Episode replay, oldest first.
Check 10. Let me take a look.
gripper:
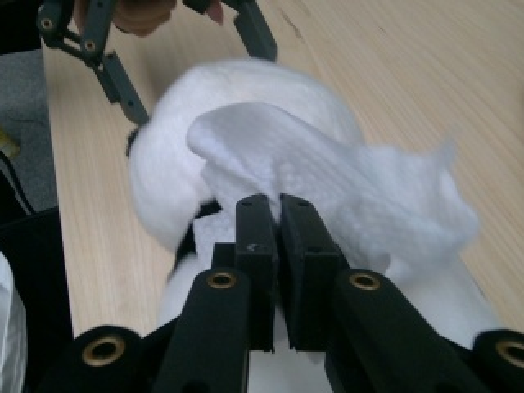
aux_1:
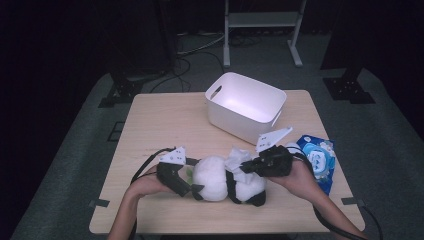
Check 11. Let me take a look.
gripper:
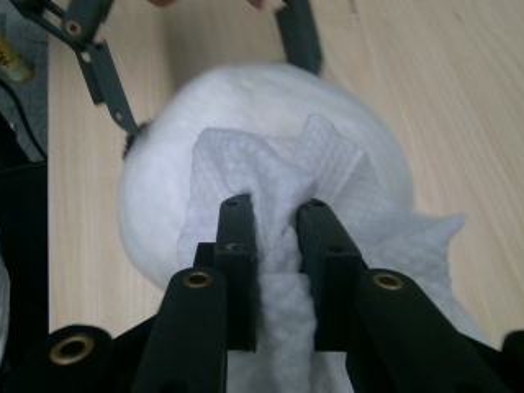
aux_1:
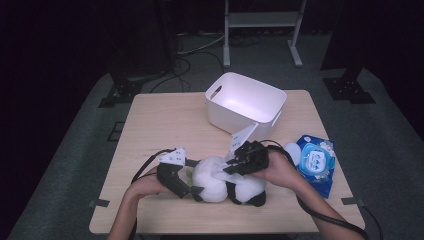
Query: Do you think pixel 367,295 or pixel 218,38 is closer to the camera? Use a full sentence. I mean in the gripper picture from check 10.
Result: Of pixel 367,295 and pixel 218,38, the one in front from the camera's view is pixel 367,295.
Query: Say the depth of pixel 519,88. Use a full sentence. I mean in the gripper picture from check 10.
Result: The z-distance from the camera to pixel 519,88 is 32.7 centimetres.
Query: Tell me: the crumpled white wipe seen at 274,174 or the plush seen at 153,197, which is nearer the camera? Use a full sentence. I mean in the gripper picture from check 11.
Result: Looking at the crumpled white wipe seen at 274,174 and the plush seen at 153,197, what sits nearer the lens is the crumpled white wipe.
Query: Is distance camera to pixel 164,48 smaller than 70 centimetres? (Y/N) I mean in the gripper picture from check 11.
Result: Y
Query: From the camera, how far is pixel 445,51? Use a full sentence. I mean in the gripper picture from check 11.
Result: Pixel 445,51 appears at a camera distance of 29.4 centimetres.
